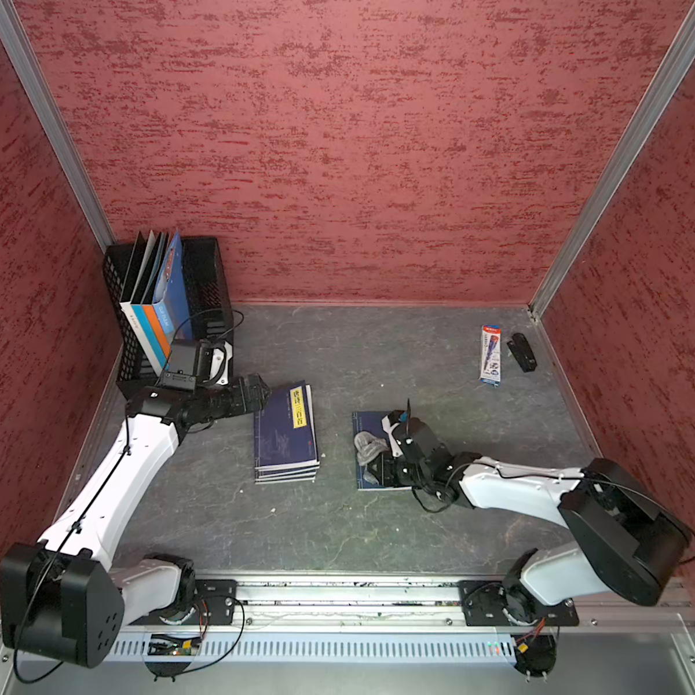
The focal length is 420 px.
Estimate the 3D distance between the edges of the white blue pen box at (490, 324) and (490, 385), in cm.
18.9
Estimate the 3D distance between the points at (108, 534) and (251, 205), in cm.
78.3
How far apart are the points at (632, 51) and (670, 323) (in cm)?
51.0
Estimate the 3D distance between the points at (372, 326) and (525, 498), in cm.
70.3
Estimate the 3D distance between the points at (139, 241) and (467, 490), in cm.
83.3
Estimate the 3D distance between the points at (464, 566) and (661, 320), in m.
0.62
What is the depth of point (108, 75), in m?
0.80
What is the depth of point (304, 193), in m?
0.98
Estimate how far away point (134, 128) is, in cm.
87.6
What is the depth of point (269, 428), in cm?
92.7
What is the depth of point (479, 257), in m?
1.13
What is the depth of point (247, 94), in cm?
81.7
